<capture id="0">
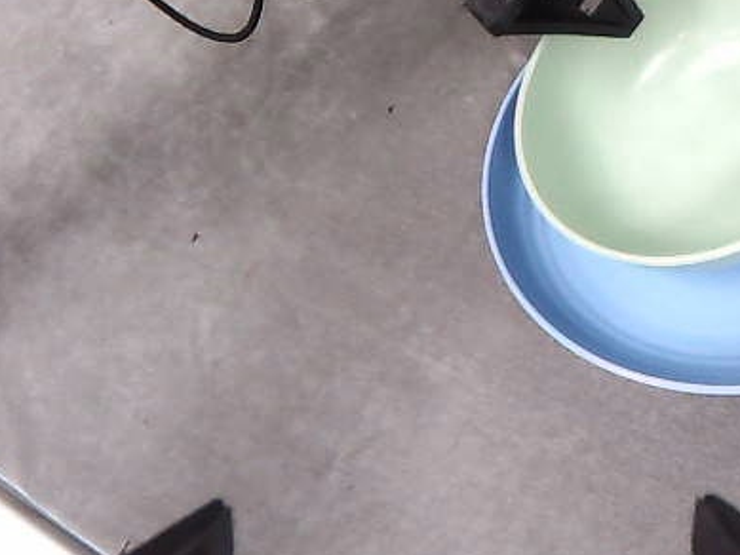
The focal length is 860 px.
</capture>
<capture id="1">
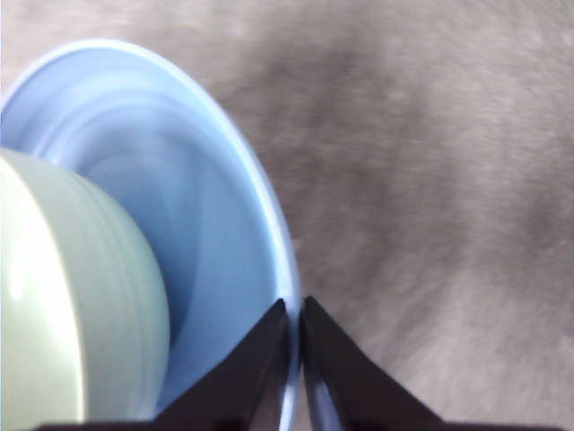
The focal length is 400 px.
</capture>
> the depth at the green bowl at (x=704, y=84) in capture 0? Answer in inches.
14.0 inches
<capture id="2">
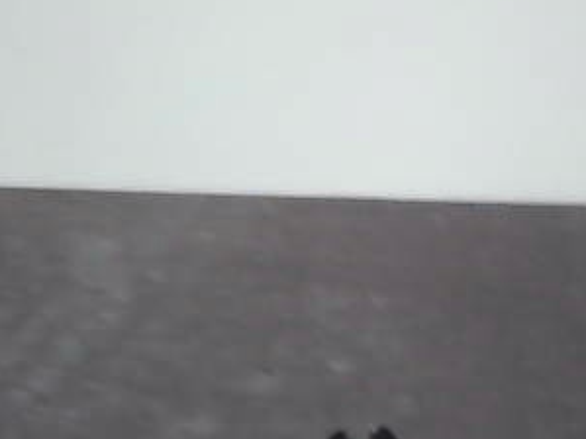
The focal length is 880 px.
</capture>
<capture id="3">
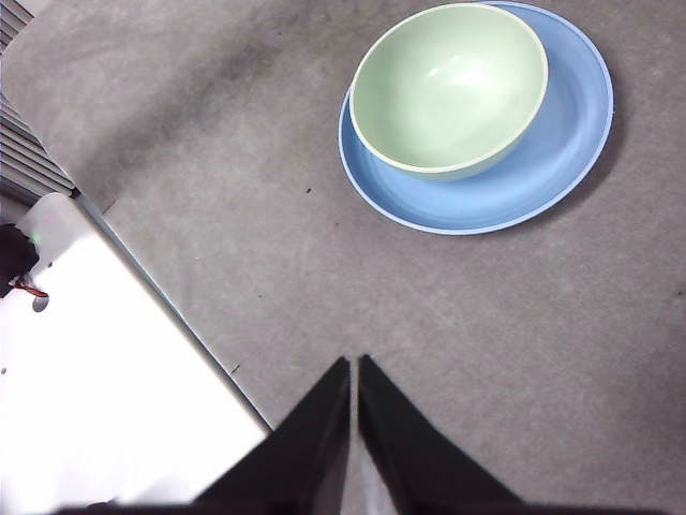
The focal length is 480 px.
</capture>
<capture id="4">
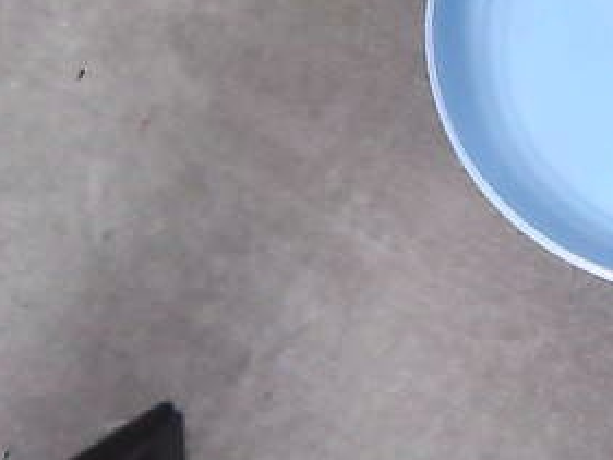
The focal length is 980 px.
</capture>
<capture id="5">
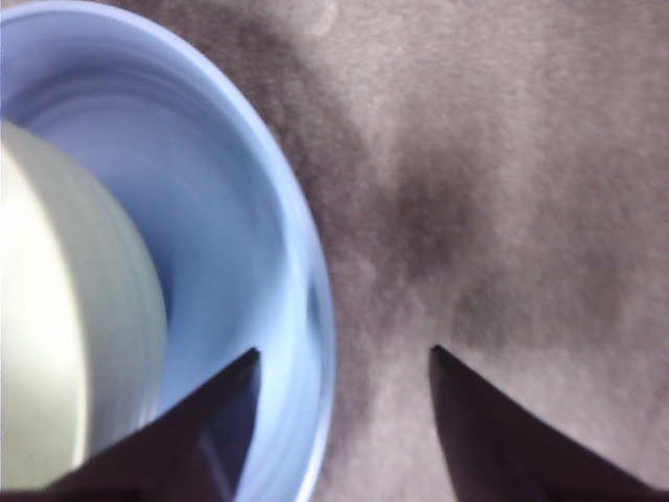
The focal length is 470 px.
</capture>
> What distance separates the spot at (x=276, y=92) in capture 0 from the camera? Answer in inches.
18.9 inches
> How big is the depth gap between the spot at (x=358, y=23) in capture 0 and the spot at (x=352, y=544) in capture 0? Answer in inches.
4.6 inches
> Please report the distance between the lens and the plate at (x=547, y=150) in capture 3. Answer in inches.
14.1 inches
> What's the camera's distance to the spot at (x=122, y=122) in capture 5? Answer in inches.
6.5 inches
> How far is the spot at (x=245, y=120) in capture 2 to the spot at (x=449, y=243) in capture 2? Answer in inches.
7.9 inches
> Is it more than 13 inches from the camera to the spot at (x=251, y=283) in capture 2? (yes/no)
Yes
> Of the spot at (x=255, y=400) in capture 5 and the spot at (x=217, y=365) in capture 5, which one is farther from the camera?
The spot at (x=217, y=365) in capture 5
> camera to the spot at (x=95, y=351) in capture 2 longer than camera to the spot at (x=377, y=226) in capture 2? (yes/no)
No
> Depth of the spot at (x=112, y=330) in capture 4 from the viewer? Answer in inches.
15.5 inches
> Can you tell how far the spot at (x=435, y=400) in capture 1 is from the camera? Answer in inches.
6.4 inches
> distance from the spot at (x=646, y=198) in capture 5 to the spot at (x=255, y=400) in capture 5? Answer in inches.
4.3 inches
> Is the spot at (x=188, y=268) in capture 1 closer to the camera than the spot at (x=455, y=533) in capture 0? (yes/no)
Yes
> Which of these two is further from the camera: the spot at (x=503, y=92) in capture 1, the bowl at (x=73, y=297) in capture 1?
The spot at (x=503, y=92) in capture 1
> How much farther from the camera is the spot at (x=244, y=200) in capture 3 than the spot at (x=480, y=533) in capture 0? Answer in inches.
3.7 inches
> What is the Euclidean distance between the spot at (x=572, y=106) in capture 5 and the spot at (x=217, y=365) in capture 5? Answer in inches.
5.2 inches
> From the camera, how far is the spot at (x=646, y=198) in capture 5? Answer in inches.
4.7 inches
